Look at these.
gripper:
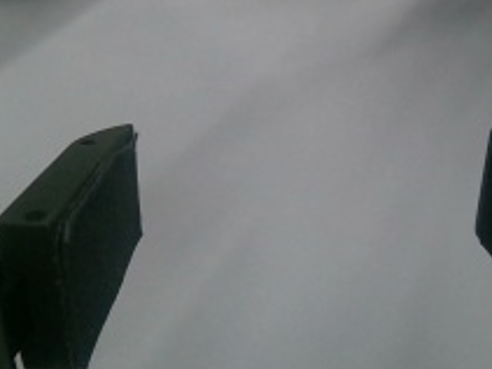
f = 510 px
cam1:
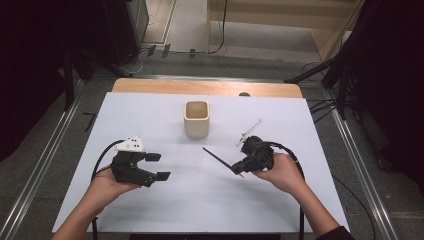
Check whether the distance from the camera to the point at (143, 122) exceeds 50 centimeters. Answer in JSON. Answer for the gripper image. {"answer": false}
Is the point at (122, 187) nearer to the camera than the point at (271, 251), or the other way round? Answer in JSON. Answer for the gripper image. {"answer": "point at (122, 187)"}
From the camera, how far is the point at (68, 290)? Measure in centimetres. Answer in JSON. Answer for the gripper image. {"answer_cm": 7.3}
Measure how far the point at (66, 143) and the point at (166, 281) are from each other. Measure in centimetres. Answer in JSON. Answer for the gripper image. {"answer_cm": 6.6}
